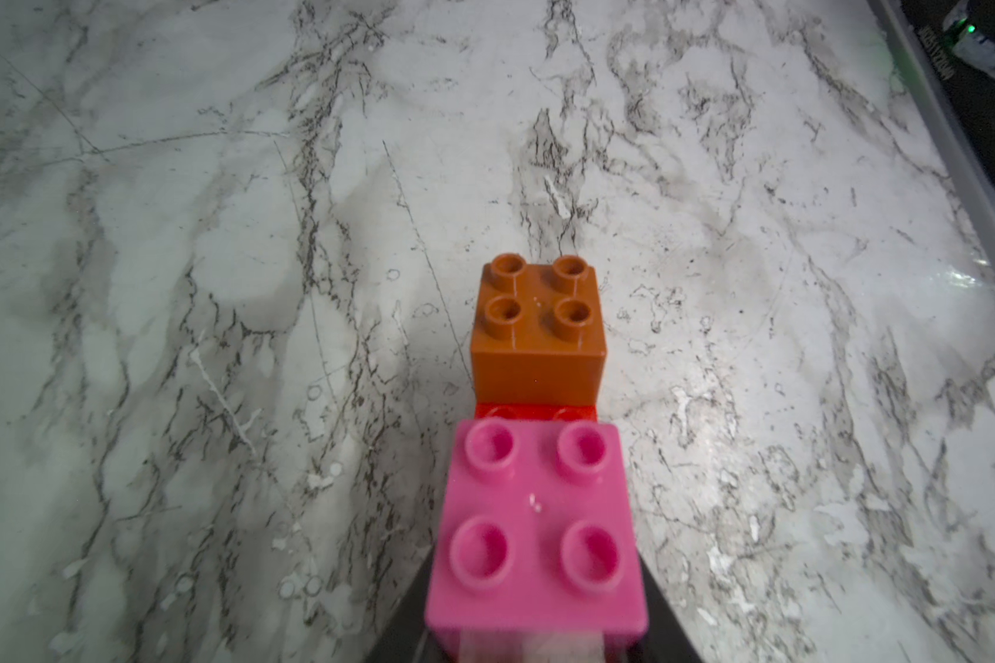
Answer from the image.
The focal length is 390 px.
> How wide is the orange brick at (538, 343) where the fingers would close on it?
3.0 cm.
